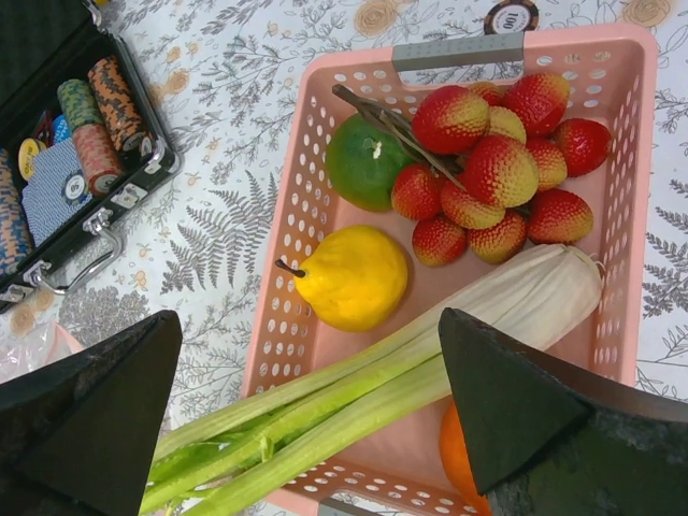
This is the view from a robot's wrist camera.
Query: narrower than 1.3 in, the lemon? True or false?
Result: False
Query: Which is nearer to the camera, would you say: the celery stalk or the green round fruit?
Result: The celery stalk
Query: Let me know the depth of the lemon. (in inches) A rough figure will do.
Result: About 12 in
